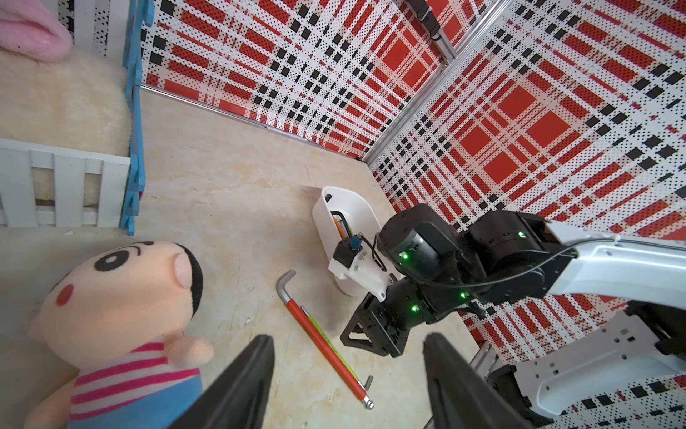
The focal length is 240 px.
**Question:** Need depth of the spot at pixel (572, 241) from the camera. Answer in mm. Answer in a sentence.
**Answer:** The distance from the camera to the spot at pixel (572, 241) is 234 millimeters.

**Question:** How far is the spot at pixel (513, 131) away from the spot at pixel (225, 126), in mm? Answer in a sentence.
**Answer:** A string stretched from the spot at pixel (513, 131) to the spot at pixel (225, 126) would measure 790 millimeters.

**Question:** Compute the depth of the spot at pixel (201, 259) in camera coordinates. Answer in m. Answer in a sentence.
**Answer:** Relative to the camera, the spot at pixel (201, 259) sits at a depth of 0.335 meters.

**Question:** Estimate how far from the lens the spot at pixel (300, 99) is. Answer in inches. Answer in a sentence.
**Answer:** From where the picture was taken, the spot at pixel (300, 99) is about 27.7 inches away.

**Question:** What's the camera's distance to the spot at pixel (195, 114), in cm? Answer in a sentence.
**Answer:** The spot at pixel (195, 114) appears at a camera distance of 50.8 centimeters.

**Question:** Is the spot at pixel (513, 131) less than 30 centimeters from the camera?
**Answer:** no

